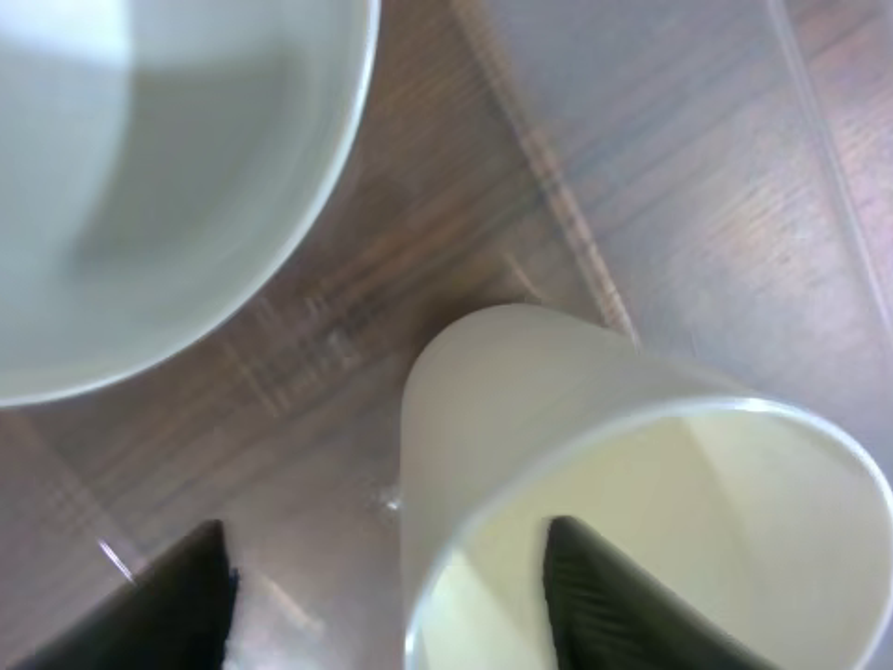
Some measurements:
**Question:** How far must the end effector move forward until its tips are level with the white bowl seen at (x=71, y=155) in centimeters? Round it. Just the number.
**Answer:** 6

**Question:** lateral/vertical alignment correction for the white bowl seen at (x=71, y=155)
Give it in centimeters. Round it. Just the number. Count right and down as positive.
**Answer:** [-7, -5]

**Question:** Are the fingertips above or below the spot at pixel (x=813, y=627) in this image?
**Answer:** above

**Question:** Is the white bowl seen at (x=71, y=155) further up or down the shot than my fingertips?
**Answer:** up

